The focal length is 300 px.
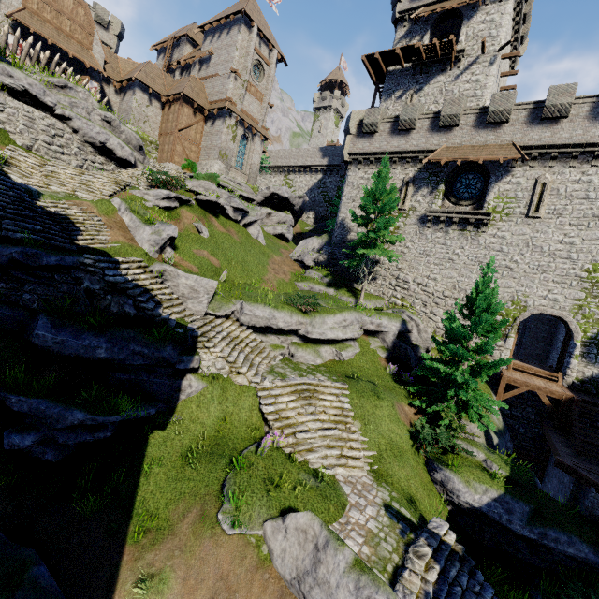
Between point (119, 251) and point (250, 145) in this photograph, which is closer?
point (119, 251)

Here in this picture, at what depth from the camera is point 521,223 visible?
1956 centimetres

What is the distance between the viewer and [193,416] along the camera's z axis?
10781mm

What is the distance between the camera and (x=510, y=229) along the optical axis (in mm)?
19875

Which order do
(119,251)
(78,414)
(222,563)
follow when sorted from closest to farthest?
(222,563)
(78,414)
(119,251)

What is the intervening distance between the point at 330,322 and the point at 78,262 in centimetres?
1133

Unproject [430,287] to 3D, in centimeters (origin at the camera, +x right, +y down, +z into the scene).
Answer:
(967, -86, 2202)

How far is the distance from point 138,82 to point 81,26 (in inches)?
197

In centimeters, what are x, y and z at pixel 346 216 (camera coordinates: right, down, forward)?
(415, -727, 2628)

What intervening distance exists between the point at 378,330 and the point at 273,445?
32.3 feet

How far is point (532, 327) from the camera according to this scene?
82.7 ft

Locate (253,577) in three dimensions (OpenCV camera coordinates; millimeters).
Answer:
(-1069, 6403, 6910)

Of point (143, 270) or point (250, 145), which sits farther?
point (250, 145)

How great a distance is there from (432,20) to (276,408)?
37104mm

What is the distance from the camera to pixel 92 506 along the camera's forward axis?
314 inches

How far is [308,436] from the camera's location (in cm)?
1109

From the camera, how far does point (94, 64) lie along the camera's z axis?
24.9 metres

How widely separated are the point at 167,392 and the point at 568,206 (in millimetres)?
24247

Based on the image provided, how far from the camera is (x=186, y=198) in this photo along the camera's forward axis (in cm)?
1916

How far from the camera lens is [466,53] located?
26531mm

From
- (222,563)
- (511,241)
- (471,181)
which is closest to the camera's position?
(222,563)

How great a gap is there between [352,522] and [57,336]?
10283 mm

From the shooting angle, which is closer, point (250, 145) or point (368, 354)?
point (368, 354)
